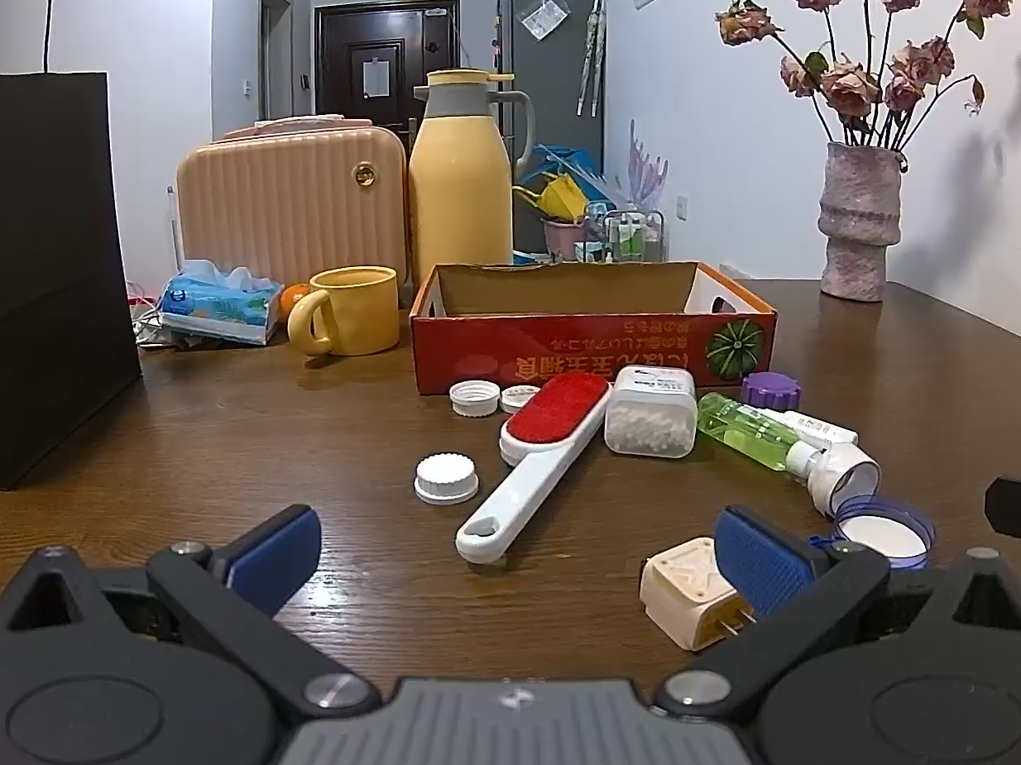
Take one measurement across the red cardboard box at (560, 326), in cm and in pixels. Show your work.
Actual size ~ 32.3 cm
Opposite edges: (412, 330), (775, 321)
Size in the image = sqrt((775 - 412)**2 + (330 - 321)**2) = 363 px
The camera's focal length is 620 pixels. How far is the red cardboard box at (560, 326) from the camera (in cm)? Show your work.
Distance from the camera = focal length * actual size / size in the image = 620 * 32.3 / 363 = 55.2 cm
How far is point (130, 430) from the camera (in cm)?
46.4
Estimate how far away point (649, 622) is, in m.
0.28
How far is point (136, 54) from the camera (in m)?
2.34
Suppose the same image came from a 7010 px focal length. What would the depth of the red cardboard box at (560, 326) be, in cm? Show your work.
Distance from the camera = focal length * actual size / size in the image = 7010 * 32.3 / 363 = 623.8 cm
